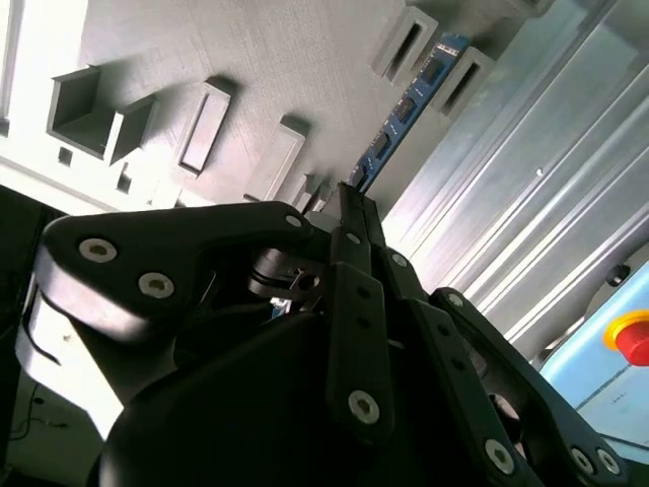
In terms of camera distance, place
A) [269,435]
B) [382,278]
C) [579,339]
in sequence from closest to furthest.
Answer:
[269,435] < [382,278] < [579,339]

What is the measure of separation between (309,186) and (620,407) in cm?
30.6

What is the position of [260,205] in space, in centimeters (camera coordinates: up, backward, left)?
(1.0, -11.5, 1.8)

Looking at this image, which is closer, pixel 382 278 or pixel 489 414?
pixel 489 414

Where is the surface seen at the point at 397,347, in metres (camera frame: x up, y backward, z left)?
(-0.026, -0.096, -0.018)

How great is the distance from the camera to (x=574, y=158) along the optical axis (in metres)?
0.253

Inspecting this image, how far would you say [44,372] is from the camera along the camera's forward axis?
0.083m

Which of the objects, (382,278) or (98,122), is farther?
(98,122)

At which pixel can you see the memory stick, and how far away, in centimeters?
[407,109], 15.9 centimeters

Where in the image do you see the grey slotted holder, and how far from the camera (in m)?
(205,126), 0.234 m

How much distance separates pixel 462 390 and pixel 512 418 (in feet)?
0.107

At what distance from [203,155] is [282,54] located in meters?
0.076

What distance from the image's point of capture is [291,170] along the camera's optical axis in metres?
0.256

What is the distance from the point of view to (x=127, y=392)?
6.6cm

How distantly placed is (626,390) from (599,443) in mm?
284

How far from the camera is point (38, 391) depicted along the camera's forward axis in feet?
4.933

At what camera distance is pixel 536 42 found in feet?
0.719

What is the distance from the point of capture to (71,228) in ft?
0.248

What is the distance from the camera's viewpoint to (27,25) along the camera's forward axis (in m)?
0.224
